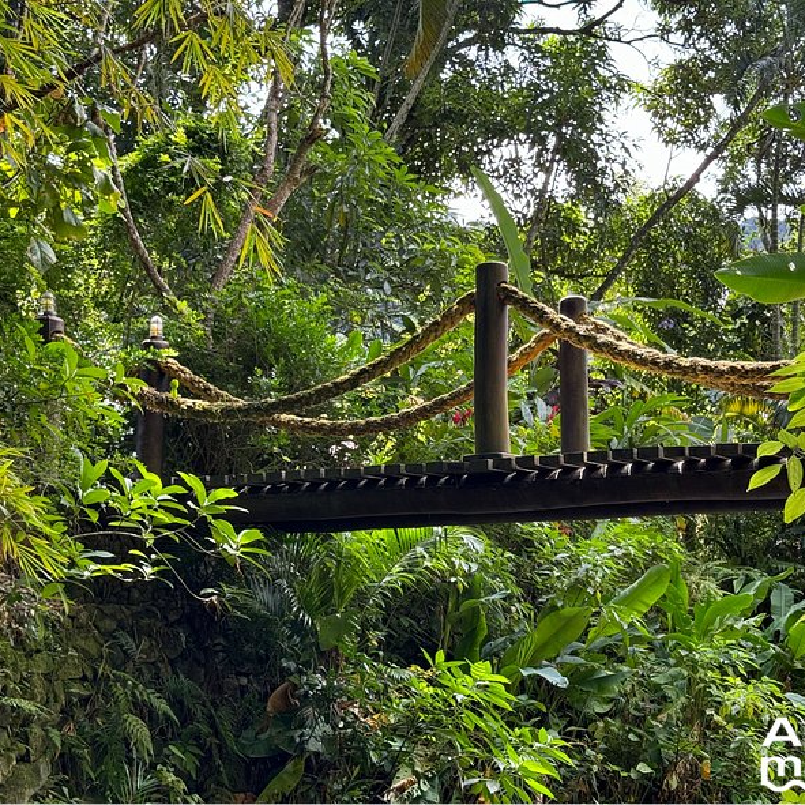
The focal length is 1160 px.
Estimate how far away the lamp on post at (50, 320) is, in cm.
457.4
